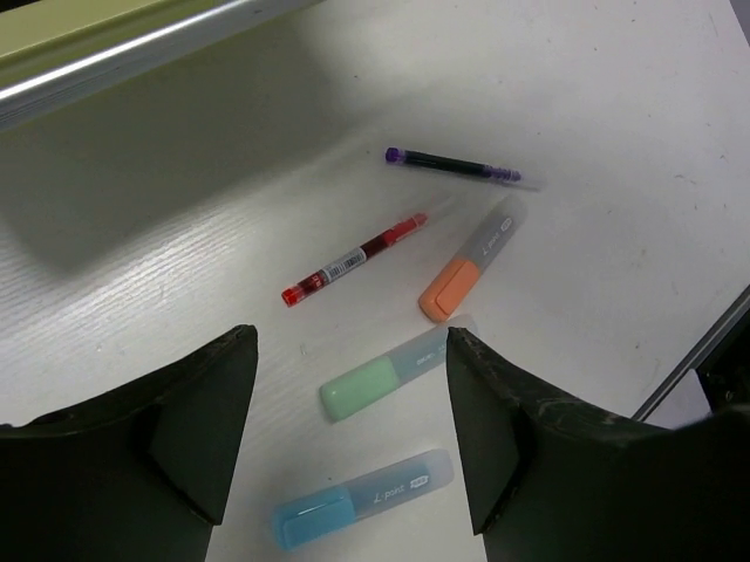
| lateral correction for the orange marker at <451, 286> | right |
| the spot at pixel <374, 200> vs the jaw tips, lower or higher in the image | higher |
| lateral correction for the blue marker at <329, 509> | left |
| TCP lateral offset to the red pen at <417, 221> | 39 mm right |
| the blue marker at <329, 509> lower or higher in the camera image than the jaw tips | lower |
